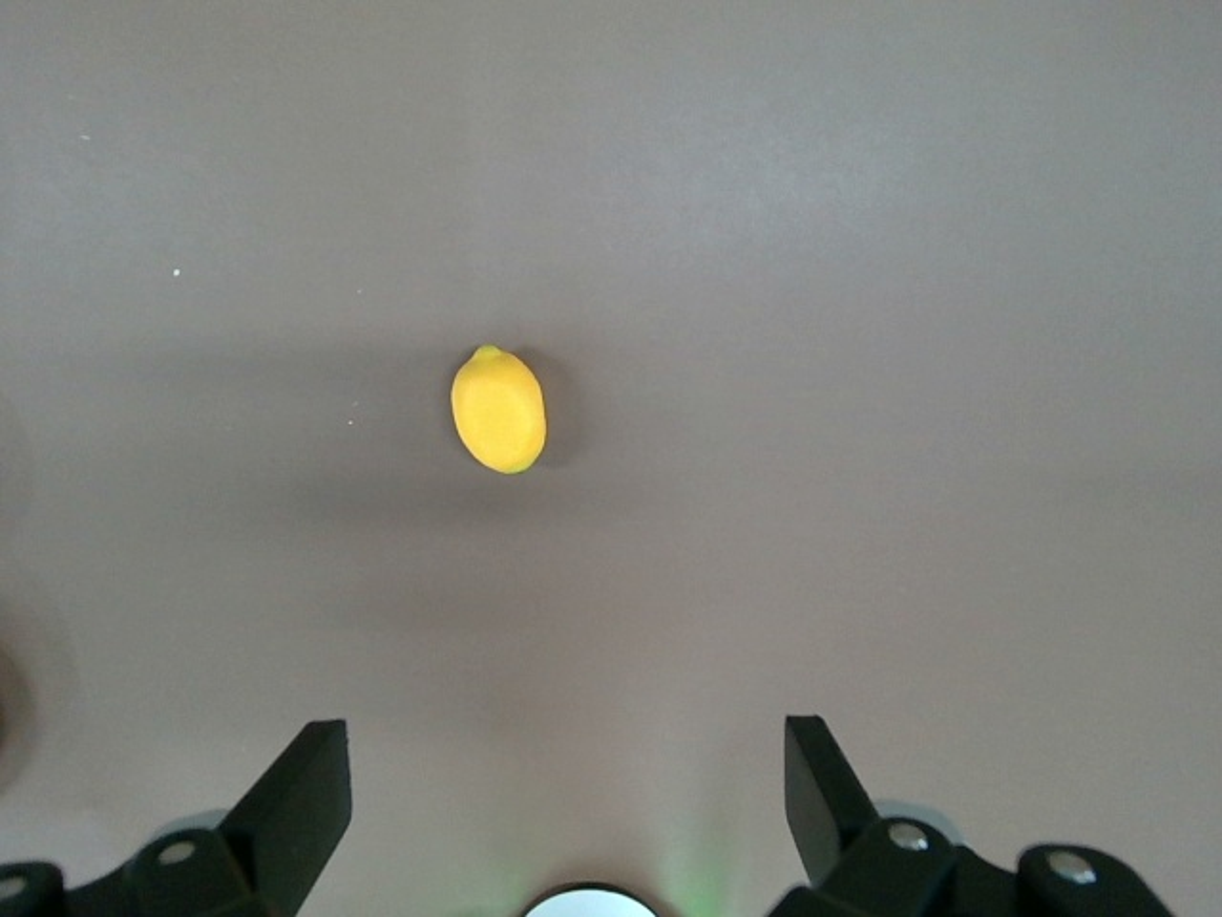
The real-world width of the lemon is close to 0.061 meters.
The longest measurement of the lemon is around 0.089 meters.
